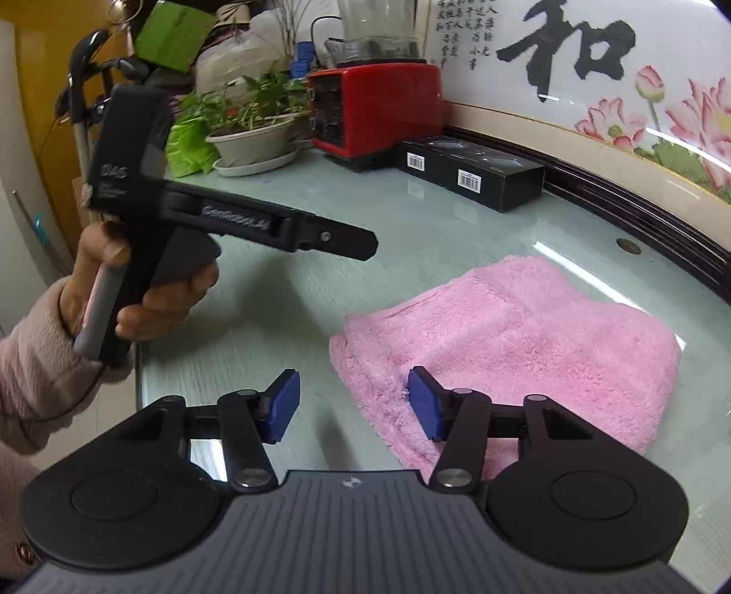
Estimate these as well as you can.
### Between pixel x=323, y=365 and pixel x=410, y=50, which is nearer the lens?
pixel x=323, y=365

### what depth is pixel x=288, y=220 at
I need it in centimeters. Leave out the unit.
16.1

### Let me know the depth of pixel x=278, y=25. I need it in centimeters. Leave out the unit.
75.0

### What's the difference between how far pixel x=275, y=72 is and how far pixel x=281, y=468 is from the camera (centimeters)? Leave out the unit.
50.2

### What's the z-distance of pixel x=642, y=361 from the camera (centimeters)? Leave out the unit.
14.3

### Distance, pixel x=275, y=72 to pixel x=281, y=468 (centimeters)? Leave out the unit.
80.6

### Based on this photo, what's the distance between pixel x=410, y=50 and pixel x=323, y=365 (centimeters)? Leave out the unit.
50.3

